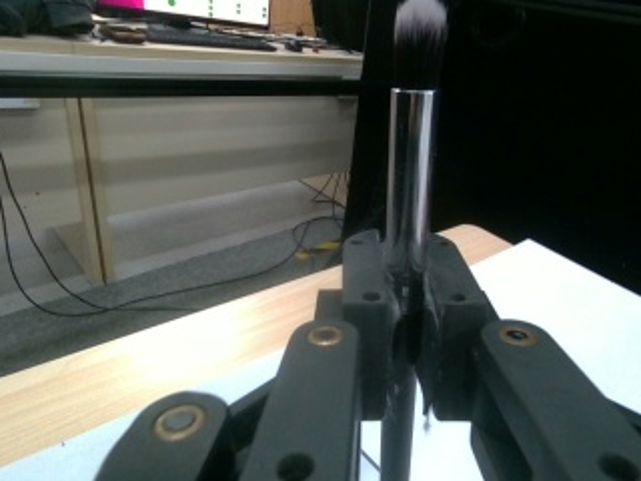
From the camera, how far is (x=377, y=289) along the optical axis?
0.083 m

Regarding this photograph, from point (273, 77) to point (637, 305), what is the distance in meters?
0.955

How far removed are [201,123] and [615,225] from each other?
4.232 feet

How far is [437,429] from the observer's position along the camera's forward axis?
0.321 metres

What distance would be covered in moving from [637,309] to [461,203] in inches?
39.87

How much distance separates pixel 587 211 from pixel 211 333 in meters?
1.107

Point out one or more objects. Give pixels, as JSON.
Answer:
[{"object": "screen", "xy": [205, 9]}]

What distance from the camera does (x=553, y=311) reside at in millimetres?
475

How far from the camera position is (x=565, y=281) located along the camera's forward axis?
53.3cm

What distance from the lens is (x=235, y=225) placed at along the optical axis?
2005 mm

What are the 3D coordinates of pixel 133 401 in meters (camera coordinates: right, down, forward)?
(-0.144, 0.124, 0.346)

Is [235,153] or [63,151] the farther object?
[235,153]

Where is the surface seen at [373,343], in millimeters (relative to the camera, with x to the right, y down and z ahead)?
(10, 19, 79)

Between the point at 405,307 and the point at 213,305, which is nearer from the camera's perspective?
the point at 405,307

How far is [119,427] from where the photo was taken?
295 millimetres

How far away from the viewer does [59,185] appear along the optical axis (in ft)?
4.185

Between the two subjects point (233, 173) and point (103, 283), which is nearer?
point (103, 283)

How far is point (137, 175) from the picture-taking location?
4.685 feet
